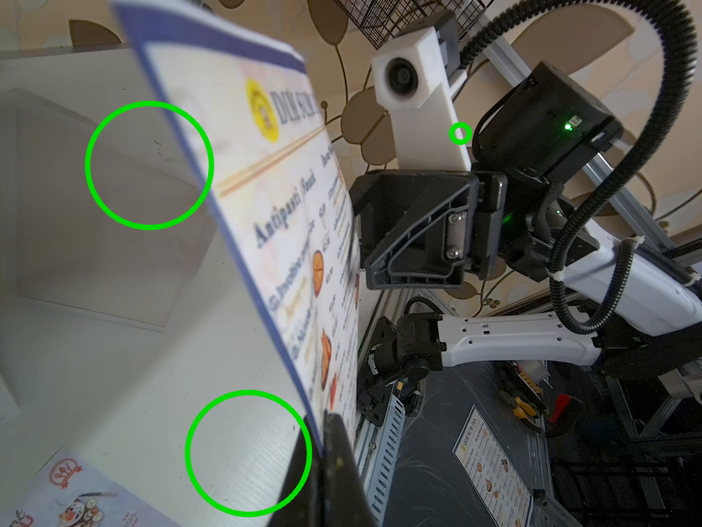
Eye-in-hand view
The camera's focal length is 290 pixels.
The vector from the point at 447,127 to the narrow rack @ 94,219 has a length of 30.5 cm.
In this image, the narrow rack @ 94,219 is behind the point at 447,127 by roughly 5.2 cm.
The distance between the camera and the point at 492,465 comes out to 64.4 cm.
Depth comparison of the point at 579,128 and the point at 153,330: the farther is the point at 153,330.
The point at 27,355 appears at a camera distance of 27.1 cm.
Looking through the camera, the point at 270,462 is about 37.7 cm away.
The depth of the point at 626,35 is 47.2 cm.
